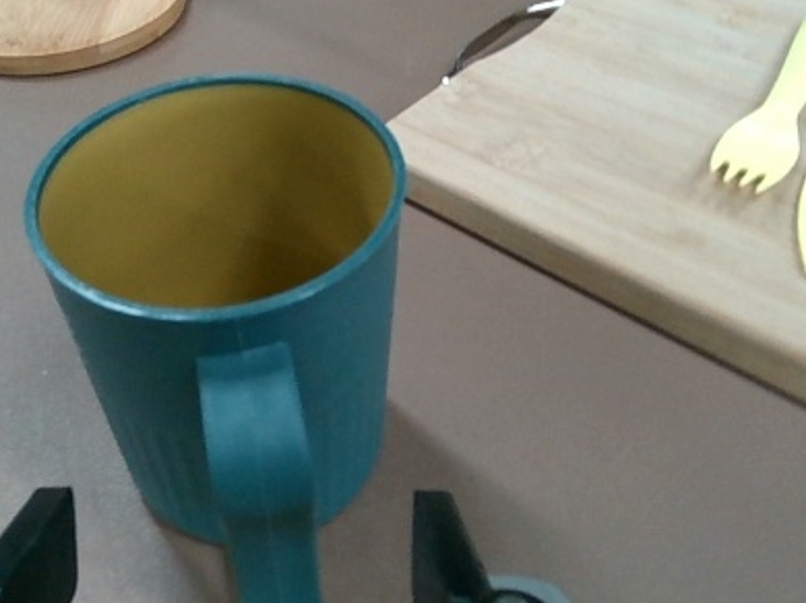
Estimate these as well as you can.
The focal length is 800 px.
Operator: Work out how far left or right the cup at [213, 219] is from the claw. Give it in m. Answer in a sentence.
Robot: Measured sideways from the fingers, the position of the cup at [213, 219] is 0.012 metres to the left.
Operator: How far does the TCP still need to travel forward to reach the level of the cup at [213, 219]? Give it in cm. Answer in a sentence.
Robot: The cup at [213, 219] lies ahead of the gripper tips, along the gripper axis, by 6.8 centimetres.
